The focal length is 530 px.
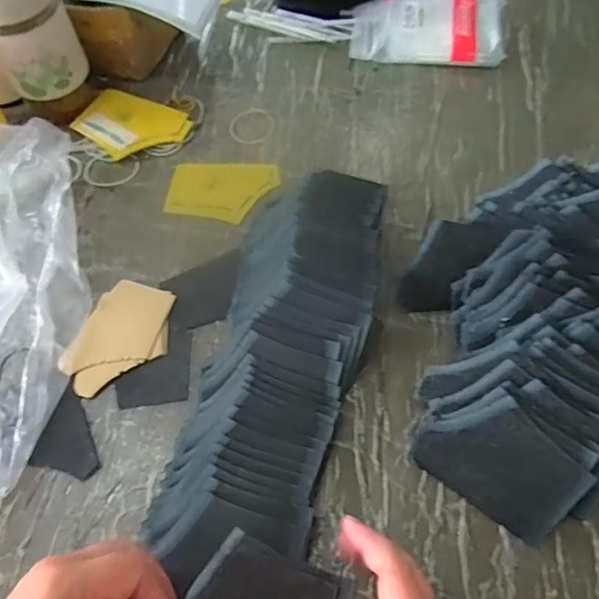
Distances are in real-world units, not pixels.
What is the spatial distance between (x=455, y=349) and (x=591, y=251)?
127 mm

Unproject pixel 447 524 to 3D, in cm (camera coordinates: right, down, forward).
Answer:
(10.2, 15.5, 36.7)

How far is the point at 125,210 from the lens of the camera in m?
0.517

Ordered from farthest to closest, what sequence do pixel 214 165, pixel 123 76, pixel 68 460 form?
pixel 123 76 > pixel 214 165 > pixel 68 460

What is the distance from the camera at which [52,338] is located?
1.371 ft

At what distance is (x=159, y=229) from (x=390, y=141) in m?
0.248

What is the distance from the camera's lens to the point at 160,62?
0.613 meters

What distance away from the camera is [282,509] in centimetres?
36.0

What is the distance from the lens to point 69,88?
0.542 m

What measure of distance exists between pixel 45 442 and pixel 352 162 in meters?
0.368

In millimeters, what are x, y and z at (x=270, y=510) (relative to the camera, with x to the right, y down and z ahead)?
(-20, 142, 360)

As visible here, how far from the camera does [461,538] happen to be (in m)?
0.361

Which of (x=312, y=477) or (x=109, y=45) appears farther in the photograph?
(x=109, y=45)

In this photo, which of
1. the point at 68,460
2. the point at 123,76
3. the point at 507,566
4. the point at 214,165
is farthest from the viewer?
the point at 123,76

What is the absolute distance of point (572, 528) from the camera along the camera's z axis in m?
0.361

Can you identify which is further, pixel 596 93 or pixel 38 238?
pixel 596 93

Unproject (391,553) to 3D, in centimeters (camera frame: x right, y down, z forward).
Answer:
(4.9, 13.7, 28.7)

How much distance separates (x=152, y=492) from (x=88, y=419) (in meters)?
0.079

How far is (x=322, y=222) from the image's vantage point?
447 millimetres

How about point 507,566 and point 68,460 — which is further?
point 68,460

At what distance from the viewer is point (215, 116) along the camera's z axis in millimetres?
571

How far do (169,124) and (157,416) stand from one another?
0.311m

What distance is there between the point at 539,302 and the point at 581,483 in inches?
5.03
